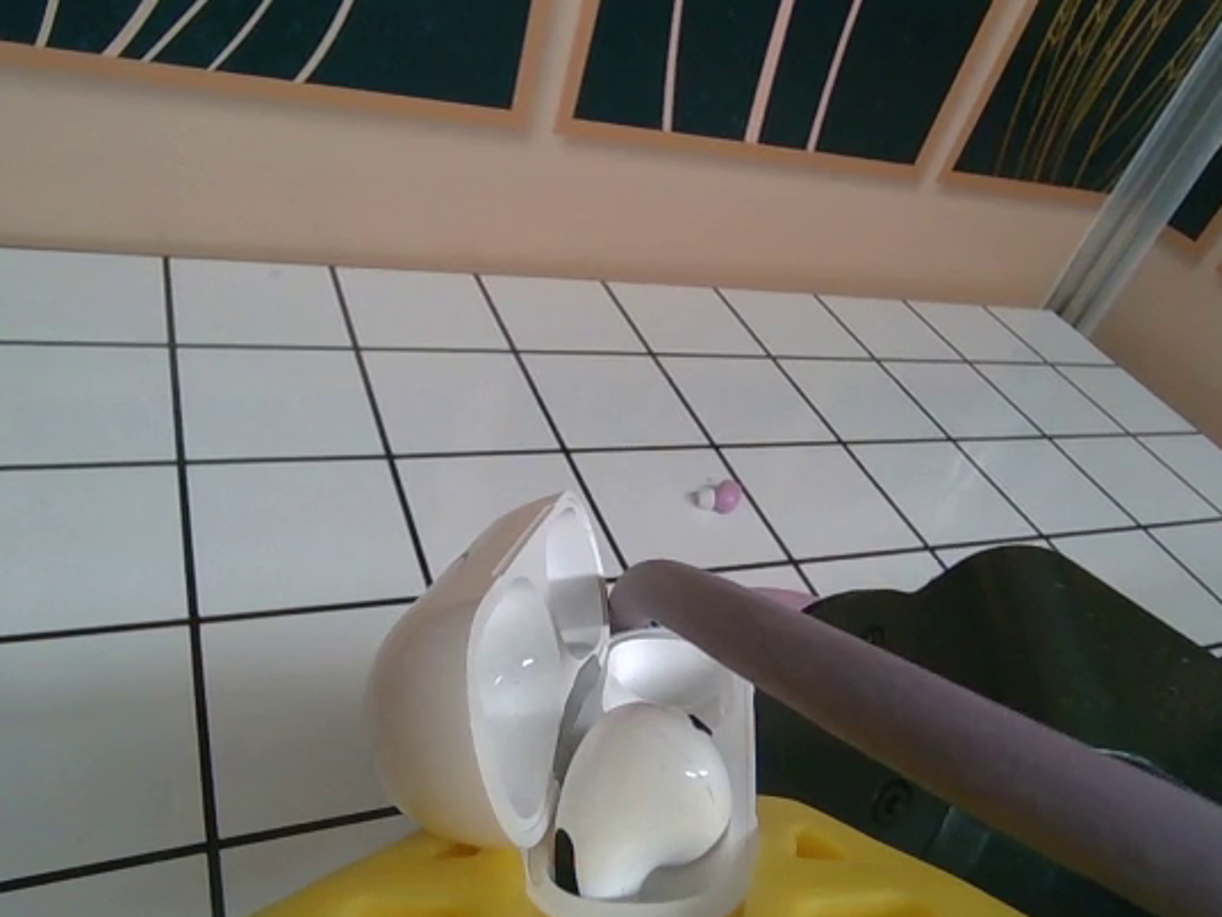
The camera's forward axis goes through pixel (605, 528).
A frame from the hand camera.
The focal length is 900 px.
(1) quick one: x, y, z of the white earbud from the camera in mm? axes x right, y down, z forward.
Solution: (4, 22, 76)
